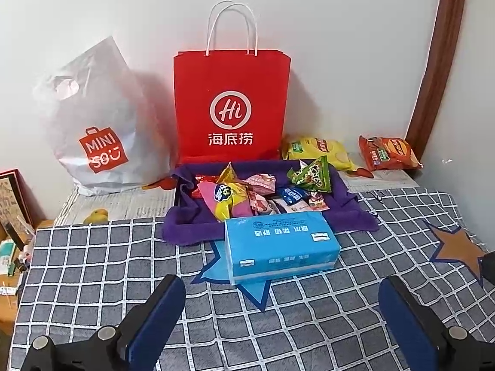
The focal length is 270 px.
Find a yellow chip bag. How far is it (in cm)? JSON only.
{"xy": [309, 147], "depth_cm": 64.7}
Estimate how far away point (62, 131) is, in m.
0.374
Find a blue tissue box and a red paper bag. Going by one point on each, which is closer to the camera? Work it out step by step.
Blue tissue box: pixel (278, 245), depth ~ 35.6 cm
Red paper bag: pixel (230, 96), depth ~ 48.7 cm
Comparison: 35.6 < 48.7
Closer: blue tissue box
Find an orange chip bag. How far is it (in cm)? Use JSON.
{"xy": [383, 153], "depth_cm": 70.1}
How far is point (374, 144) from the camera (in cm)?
71.4
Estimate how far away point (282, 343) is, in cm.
29.3
